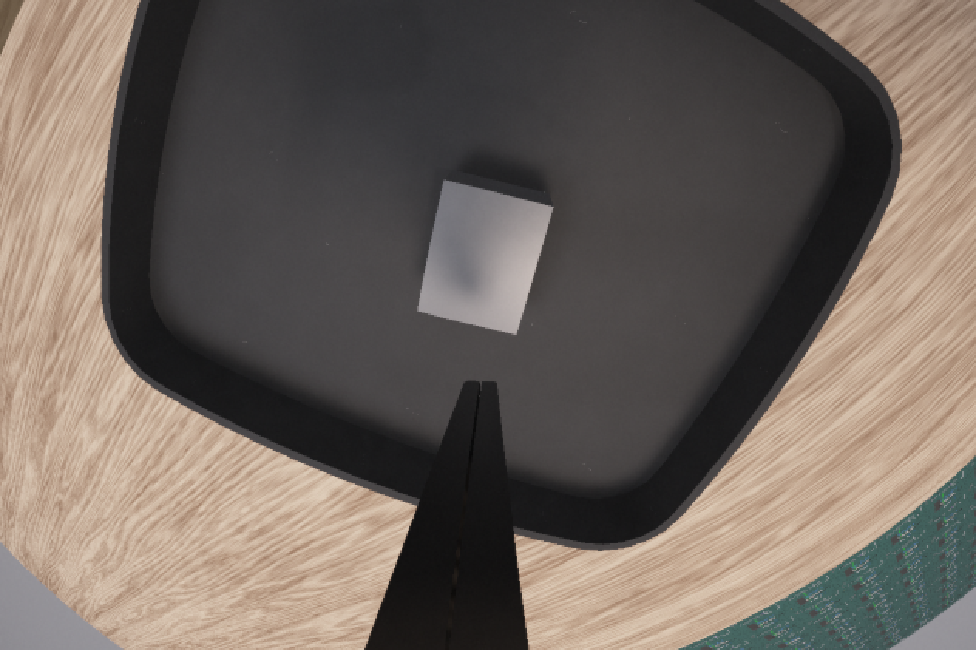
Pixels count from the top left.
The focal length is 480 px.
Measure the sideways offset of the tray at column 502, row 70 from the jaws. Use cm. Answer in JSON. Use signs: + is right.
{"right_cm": 0.6}

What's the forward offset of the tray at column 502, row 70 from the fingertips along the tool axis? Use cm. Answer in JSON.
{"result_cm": 5.9}

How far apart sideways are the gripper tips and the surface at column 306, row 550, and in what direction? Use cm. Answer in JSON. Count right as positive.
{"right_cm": -13.2}

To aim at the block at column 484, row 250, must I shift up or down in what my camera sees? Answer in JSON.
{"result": "up"}

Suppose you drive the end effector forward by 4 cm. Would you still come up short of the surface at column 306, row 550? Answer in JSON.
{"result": true}

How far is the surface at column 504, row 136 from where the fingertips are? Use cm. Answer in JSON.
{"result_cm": 8.8}

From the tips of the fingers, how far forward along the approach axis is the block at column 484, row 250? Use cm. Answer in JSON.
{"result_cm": 3.7}

